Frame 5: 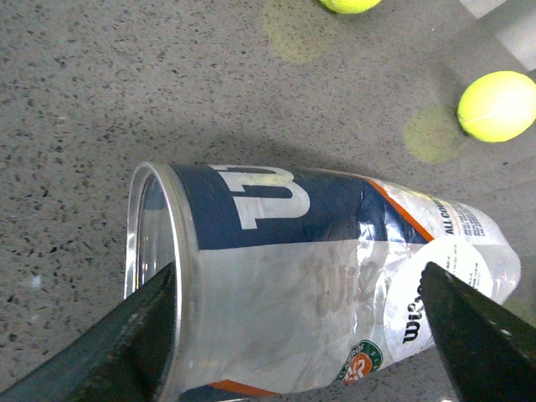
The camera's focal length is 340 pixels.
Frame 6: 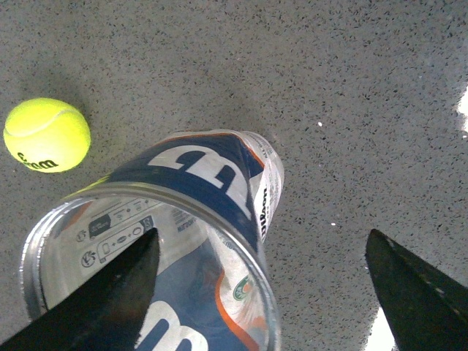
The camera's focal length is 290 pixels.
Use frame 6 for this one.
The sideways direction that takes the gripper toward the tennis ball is left.
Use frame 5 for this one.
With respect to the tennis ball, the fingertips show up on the left side of the frame.
